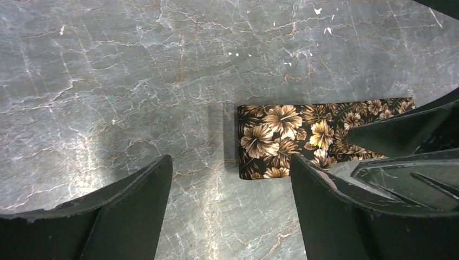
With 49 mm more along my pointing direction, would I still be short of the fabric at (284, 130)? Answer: No.
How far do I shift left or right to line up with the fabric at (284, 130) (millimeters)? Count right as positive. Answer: 42
